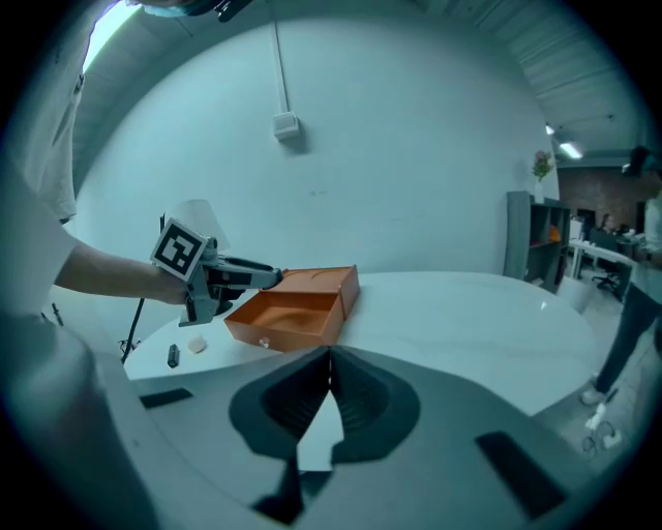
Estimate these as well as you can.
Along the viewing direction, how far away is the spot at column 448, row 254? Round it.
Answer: 0.59 metres
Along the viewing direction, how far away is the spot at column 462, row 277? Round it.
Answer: 0.39 metres
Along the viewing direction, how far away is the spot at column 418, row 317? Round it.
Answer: 0.29 metres
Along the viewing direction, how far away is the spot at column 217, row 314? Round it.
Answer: 0.43 metres
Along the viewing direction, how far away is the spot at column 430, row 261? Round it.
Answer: 0.60 metres
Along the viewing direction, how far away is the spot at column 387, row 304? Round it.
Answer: 0.35 metres
